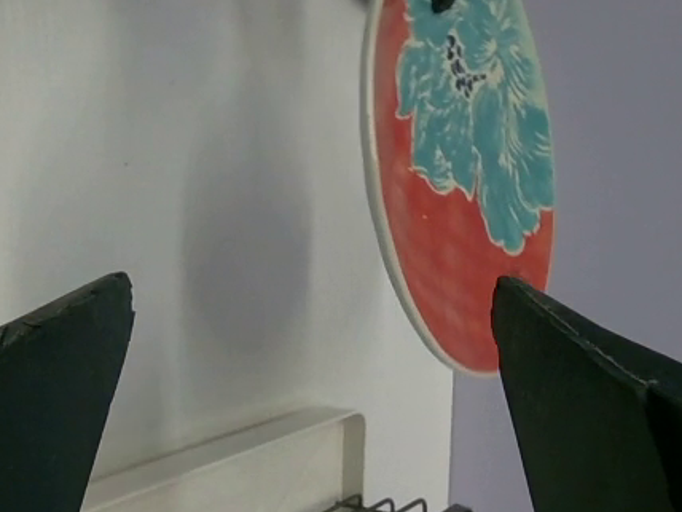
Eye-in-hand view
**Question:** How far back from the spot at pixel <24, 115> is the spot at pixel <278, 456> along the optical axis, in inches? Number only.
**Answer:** 6

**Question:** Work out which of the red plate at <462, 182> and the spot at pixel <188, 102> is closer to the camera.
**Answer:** red plate at <462, 182>

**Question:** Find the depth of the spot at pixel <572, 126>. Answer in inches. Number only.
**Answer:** 24

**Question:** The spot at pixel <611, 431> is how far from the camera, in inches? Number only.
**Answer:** 3

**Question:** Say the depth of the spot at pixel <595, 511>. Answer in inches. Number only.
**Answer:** 4

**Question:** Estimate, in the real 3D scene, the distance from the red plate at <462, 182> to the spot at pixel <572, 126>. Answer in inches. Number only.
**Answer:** 15

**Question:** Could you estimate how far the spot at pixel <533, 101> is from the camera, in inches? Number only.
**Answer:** 14

